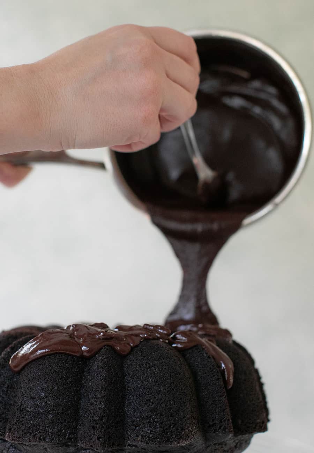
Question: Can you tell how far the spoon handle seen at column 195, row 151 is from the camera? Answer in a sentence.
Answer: I'd estimate 576mm.

